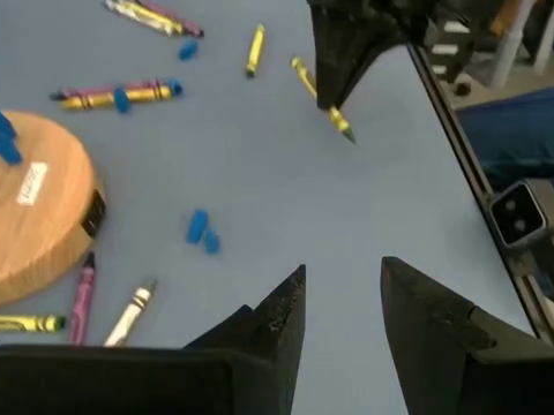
real distance the point at (102, 380) to the point at (442, 232): 31.8 cm
the point at (102, 380) depth from viewpoint: 3.7 cm
depth of the point at (202, 25): 41.7 cm
